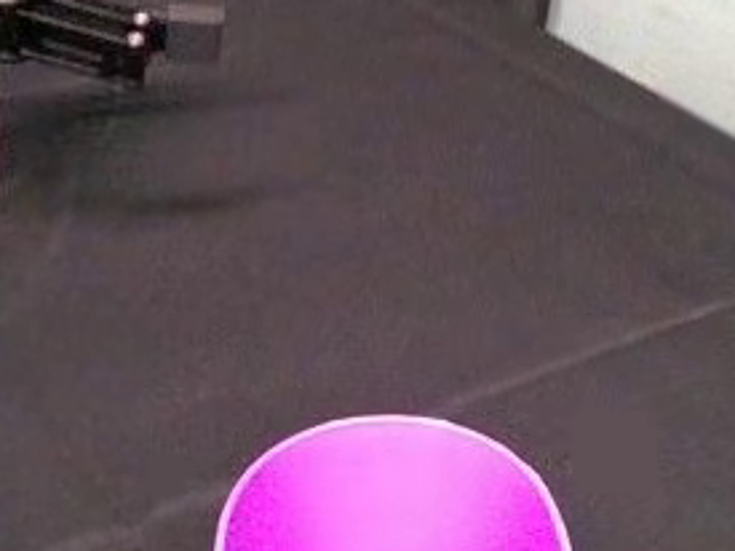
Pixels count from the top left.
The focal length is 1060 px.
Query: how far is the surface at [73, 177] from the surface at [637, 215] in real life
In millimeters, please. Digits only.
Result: 233
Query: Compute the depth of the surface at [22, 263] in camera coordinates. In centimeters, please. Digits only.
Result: 37.8
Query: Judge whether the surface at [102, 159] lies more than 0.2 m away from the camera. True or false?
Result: true
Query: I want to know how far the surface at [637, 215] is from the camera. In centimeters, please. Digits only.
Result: 43.9
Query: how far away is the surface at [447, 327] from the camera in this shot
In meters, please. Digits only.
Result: 0.366
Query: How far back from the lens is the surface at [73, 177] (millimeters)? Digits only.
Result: 432
